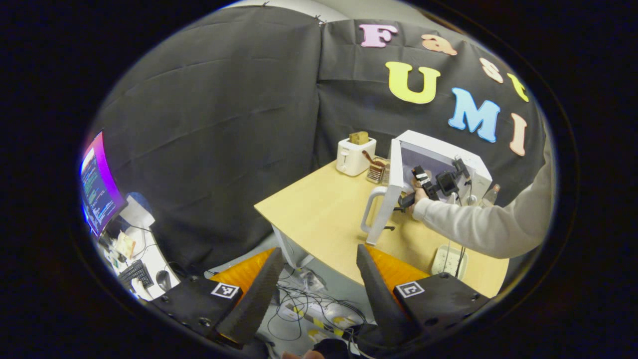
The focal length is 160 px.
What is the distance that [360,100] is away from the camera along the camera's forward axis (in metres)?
0.908

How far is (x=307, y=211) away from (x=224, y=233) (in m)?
0.692

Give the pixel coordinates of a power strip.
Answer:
(448, 259)

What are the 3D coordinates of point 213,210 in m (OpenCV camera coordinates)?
(-0.608, 0.180, 0.755)

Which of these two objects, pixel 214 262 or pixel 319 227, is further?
pixel 214 262

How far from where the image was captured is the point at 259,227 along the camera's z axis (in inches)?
43.21

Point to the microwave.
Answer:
(463, 159)

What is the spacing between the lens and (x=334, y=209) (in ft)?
1.931

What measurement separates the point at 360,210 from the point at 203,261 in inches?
43.80

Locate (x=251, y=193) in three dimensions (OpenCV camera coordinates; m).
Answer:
(-0.425, 0.080, 0.944)

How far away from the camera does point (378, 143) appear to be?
1.025 meters

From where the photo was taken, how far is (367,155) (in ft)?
2.190

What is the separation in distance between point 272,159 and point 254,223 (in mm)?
538

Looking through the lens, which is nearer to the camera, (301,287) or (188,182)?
(188,182)

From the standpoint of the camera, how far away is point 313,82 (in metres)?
0.913

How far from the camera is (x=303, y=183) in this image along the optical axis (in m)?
0.734

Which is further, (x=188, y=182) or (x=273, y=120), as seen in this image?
(x=273, y=120)

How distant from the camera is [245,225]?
98.6cm

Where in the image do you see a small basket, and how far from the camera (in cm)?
(379, 172), 71.5 cm

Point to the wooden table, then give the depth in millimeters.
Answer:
(319, 214), 565 millimeters

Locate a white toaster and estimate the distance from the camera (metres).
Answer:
[355,155], 0.716 metres

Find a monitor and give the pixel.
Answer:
(99, 184)

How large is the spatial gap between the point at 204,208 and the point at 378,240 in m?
0.868
